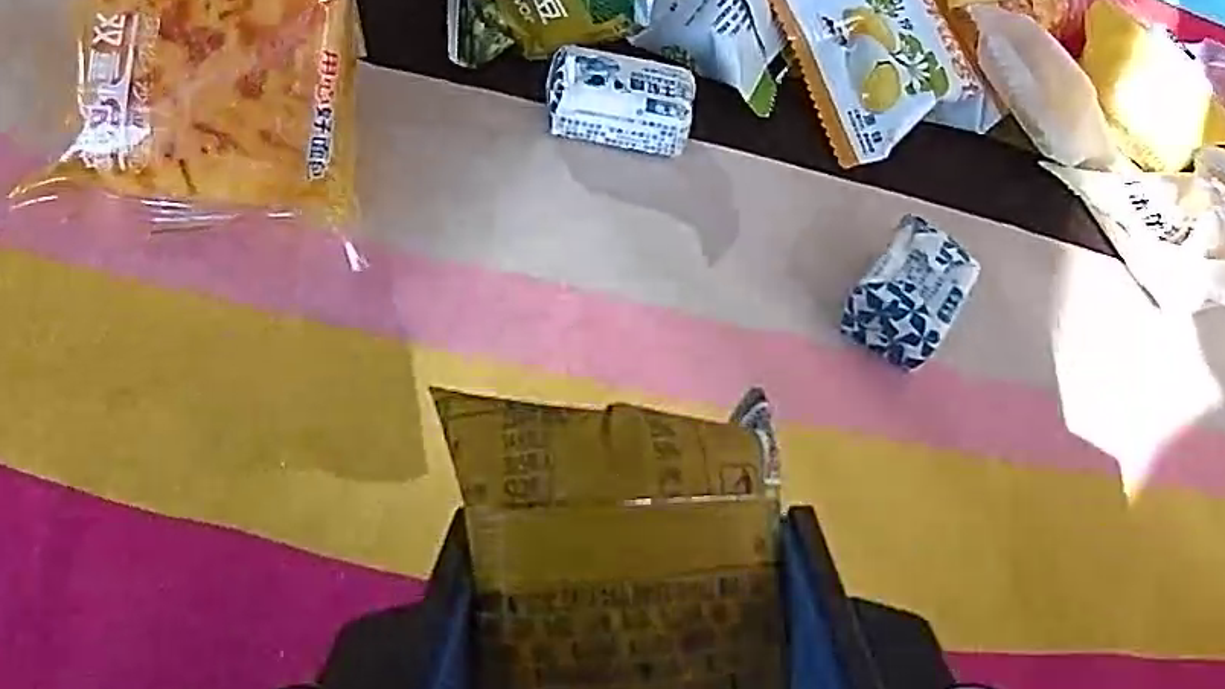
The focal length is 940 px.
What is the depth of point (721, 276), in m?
0.20
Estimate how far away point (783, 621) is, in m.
0.11
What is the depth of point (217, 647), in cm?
12.1
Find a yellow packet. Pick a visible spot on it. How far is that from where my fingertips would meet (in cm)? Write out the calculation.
Where the fingertips would meet: at (637, 550), depth ≈ 13.1 cm
Yellow packet: at (622, 531), depth ≈ 10.5 cm
Forward = object depth - fingertip depth = 10.5 - 13.1 = -2.6 cm
Right of the fingertips ≈ -0.2 cm
Down from the fingertips ≈ -0.9 cm
Distance = sqrt(forward^2 + right^2 + down^2) = sqrt((-2.6)^2 + (-0.2)^2 + (-0.9)^2) = 2.8 cm
